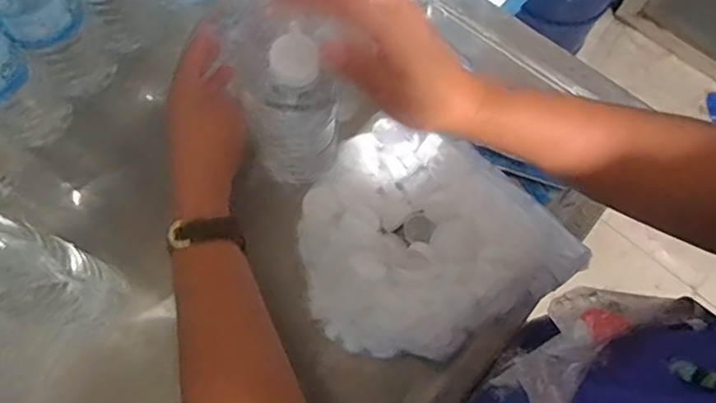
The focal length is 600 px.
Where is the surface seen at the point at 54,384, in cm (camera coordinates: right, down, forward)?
(-25.3, 15.3, 50.3)

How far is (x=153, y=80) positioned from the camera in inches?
23.86

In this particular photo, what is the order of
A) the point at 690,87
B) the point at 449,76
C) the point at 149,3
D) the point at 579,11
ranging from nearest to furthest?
the point at 449,76 < the point at 149,3 < the point at 579,11 < the point at 690,87

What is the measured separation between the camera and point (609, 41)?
1576 mm

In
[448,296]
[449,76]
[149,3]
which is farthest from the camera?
[149,3]

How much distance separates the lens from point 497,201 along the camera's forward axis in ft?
1.603

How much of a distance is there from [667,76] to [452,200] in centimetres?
131.4

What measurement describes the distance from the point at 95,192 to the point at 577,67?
48.9cm

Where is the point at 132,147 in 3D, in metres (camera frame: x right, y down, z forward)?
(-0.226, -0.054, 0.603)

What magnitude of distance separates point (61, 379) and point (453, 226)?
0.353m

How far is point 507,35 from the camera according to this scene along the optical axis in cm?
60.5

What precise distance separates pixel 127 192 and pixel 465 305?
1.160 feet

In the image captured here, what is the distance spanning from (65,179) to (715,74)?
155.9 cm

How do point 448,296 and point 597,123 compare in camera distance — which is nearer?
point 597,123

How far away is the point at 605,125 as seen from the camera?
375 millimetres

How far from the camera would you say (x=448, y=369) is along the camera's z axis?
510 millimetres

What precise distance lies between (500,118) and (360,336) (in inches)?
8.59

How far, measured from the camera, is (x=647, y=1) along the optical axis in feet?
5.002

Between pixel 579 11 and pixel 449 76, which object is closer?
pixel 449 76

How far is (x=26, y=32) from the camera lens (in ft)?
1.509

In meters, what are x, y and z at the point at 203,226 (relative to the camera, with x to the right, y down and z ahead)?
(-0.103, 0.017, 0.403)

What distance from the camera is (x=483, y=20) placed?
61.1 cm

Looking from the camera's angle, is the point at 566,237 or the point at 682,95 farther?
the point at 682,95
